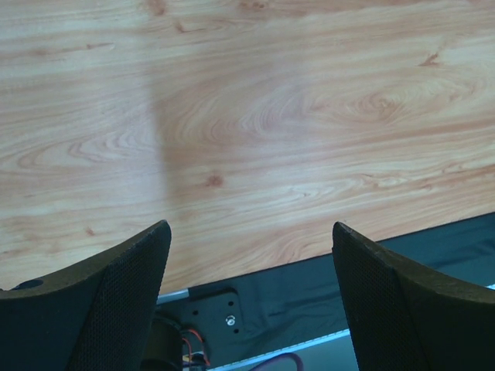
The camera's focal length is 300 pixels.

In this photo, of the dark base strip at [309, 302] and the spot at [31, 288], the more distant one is the dark base strip at [309, 302].
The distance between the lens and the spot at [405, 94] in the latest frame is 12.7 inches.
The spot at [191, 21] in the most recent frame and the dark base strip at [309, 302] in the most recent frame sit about 12.9 inches from each other.
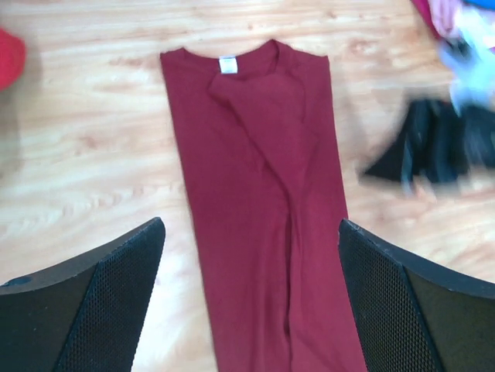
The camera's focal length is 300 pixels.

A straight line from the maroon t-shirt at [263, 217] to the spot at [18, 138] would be 13.5 inches long.
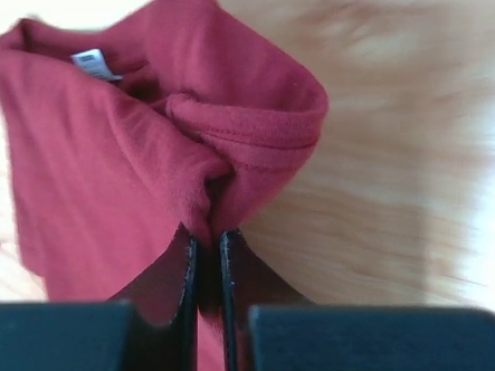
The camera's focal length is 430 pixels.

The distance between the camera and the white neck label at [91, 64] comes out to 9.3 inches.
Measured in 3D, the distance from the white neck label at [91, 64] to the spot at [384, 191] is 6.7 inches.
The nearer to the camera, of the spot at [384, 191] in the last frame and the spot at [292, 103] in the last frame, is the spot at [292, 103] in the last frame.
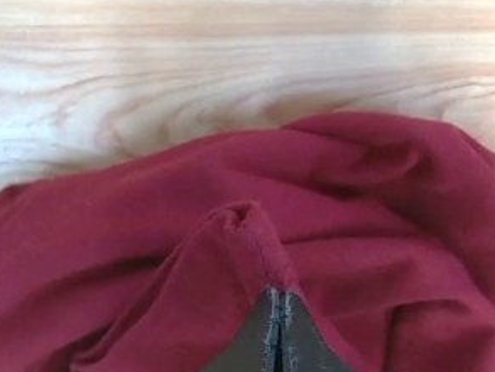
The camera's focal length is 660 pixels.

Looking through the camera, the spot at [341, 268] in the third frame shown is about 9.2 inches away.
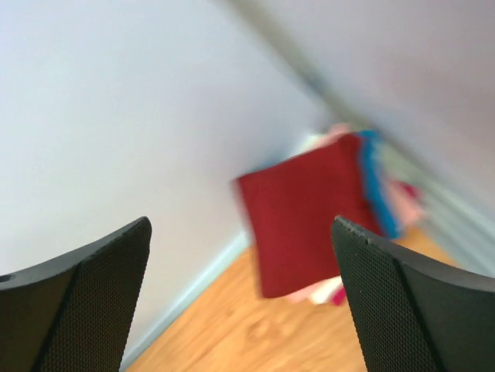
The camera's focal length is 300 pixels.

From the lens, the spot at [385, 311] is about 3.7 inches away.
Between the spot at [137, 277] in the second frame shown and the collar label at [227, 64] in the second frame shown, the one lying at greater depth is the collar label at [227, 64] in the second frame shown.
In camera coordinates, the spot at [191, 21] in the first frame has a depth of 10.2 inches.
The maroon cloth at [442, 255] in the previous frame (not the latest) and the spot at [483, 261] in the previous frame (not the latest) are 0.6 inches apart.
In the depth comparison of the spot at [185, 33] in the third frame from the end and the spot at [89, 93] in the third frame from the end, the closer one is the spot at [185, 33] in the third frame from the end.
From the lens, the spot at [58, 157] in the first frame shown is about 10.5 inches away.
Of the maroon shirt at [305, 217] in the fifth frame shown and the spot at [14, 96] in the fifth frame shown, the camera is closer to the spot at [14, 96] in the fifth frame shown.
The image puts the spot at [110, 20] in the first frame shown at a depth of 9.7 inches.
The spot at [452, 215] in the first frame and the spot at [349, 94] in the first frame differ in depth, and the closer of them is the spot at [349, 94] in the first frame.
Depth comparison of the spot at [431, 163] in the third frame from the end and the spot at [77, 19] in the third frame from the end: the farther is the spot at [77, 19] in the third frame from the end.
